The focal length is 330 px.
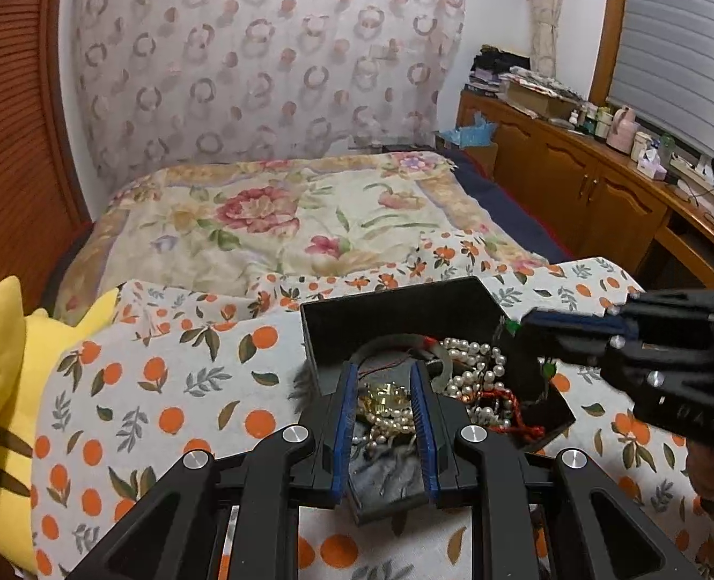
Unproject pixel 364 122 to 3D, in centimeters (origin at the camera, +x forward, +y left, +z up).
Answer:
(184.8, -3.0, 103.1)

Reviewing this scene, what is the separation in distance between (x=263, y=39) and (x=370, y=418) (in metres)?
1.91

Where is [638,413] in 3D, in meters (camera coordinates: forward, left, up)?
(0.084, -0.104, -0.047)

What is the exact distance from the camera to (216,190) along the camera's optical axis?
1.04m

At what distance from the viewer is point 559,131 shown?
122.9 cm

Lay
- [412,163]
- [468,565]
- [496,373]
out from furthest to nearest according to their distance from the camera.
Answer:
[412,163] → [496,373] → [468,565]

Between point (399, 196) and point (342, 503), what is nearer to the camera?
point (342, 503)

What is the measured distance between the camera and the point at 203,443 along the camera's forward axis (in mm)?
184

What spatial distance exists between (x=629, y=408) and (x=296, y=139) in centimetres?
199.2

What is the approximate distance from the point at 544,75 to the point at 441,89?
0.68 metres

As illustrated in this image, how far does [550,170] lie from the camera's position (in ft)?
4.44

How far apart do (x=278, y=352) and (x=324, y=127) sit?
1879mm

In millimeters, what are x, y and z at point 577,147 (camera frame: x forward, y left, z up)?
(1166, -999, 665)

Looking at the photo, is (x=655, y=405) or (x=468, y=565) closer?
(x=655, y=405)

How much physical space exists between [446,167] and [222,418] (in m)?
1.27

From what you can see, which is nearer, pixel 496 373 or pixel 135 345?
pixel 496 373

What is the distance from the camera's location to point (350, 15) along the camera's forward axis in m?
1.37

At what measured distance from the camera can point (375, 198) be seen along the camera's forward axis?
3.391ft

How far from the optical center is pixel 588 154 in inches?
43.96

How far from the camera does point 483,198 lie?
3.509 feet

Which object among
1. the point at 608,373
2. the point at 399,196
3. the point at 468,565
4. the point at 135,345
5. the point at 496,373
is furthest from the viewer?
the point at 399,196

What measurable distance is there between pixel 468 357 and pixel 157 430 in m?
0.23

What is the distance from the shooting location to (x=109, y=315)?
0.41 m
